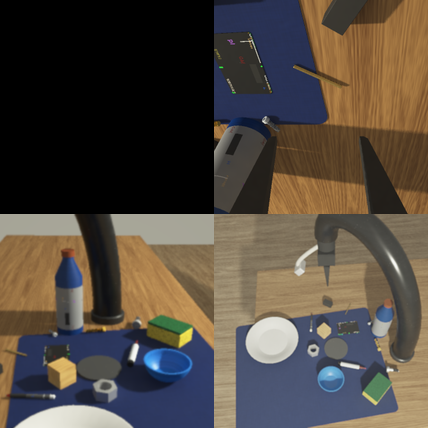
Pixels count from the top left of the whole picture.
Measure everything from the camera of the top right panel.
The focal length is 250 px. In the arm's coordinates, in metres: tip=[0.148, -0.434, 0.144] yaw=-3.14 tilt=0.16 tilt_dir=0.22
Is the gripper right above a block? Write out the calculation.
Block: at (345, 6)
Spot straight below the gripper: (342, 11)
Error right in the picture ≈ 0.002 m
Error up in the picture ≈ 0.005 m
Picture right, in the arm's axes = (cos(yaw), sin(yaw)) = (cos(-3.14), sin(-3.14)) = (-1.000, -0.002)
Picture up, in the arm's axes = (-sin(yaw), cos(yaw)) = (0.002, -1.000)
Move = error right × picture right + error up × picture up = 0.002 × (-1.000, -0.002) + 0.005 × (0.002, -1.000) = (-0.002, -0.005) m
New position = tip + move = (0.148, -0.434) + (-0.002, -0.005) = (0.146, -0.439) m
Length of the move = √((-0.002)² + (-0.005)²) = 0.005 m
Lined up (within 0.02 m)? 0.005 < 0.02, so yes
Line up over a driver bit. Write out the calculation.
Driver bit: at (317, 76)
Spot straight below the gripper: (342, 11)
Error right in the picture ≈ -0.023 m
Error up in the picture ≈ -0.084 m
Picture right, in the arm's axes = (cos(yaw), sin(yaw)) = (cos(-3.14), sin(-3.14)) = (-1.000, -0.002)
Picture up, in the arm's axes = (-sin(yaw), cos(yaw)) = (0.002, -1.000)
Move = error right × picture right + error up × picture up = -0.023 × (-1.000, -0.002) + (-0.084) × (0.002, -1.000) = (0.023, 0.084) m
New position = tip + move = (0.148, -0.434) + (0.023, 0.084) = (0.171, -0.350) m
Length of the move = √(0.023² + 0.084²) = 0.087 m
Lined up to begin with (within 0.02 m)? 0.087 ≥ 0.02, so no
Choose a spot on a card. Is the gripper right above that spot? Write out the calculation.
Card: at (239, 62)
Spot straight below the gripper: (342, 11)
Error right in the picture ≈ -0.112 m
Error up in the picture ≈ -0.077 m
Picture right, in the arm's axes = (cos(yaw), sin(yaw)) = (cos(-3.14), sin(-3.14)) = (-1.000, -0.002)
Picture up, in the arm's axes = (-sin(yaw), cos(yaw)) = (0.002, -1.000)
Move = error right × picture right + error up × picture up = -0.112 × (-1.000, -0.002) + (-0.077) × (0.002, -1.000) = (0.112, 0.077) m
New position = tip + move = (0.148, -0.434) + (0.112, 0.077) = (0.260, -0.357) m
Length of the move = √(0.112² + 0.077²) = 0.136 m
Lined up (within 0.02 m)? 0.136 ≥ 0.02, so no
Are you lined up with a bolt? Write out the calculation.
Bolt: at (270, 123)
Spot straight below the gripper: (342, 11)
Error right in the picture ≈ -0.086 m
Error up in the picture ≈ -0.174 m
Picture right, in the arm's axes = (cos(yaw), sin(yaw)) = (cos(-3.14), sin(-3.14)) = (-1.000, -0.002)
Picture up, in the arm's axes = (-sin(yaw), cos(yaw)) = (0.002, -1.000)
Move = error right × picture right + error up × picture up = -0.086 × (-1.000, -0.002) + (-0.174) × (0.002, -1.000) = (0.086, 0.174) m
New position = tip + move = (0.148, -0.434) + (0.086, 0.174) = (0.234, -0.260) m
Length of the move = √(0.086² + 0.174²) = 0.194 m
Lined up (within 0.02 m)? 0.194 ≥ 0.02, so no
